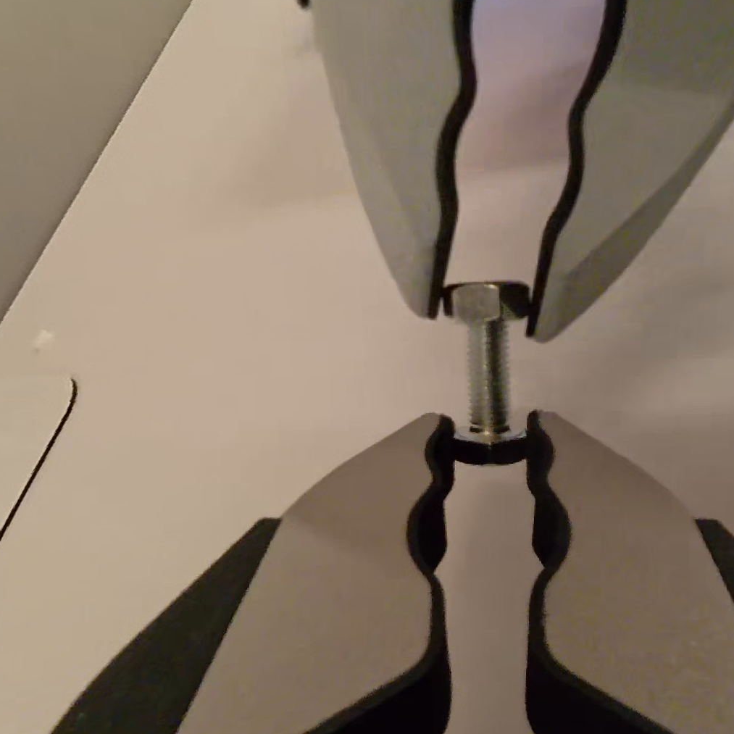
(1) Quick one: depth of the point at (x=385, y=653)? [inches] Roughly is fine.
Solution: Roughly 3 inches.
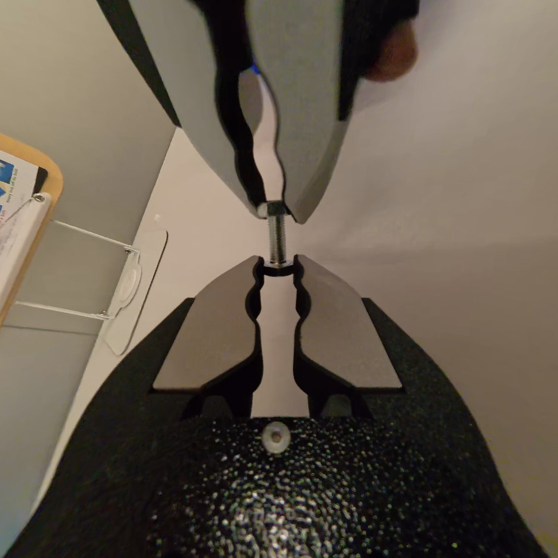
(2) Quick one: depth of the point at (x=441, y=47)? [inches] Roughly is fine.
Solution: Roughly 7 inches.
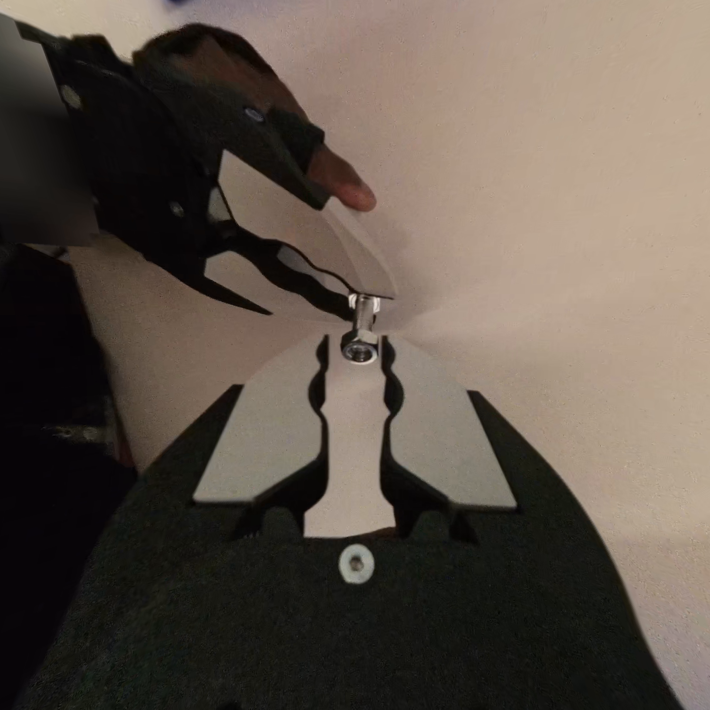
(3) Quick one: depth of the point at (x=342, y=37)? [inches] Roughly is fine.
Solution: Roughly 9 inches.
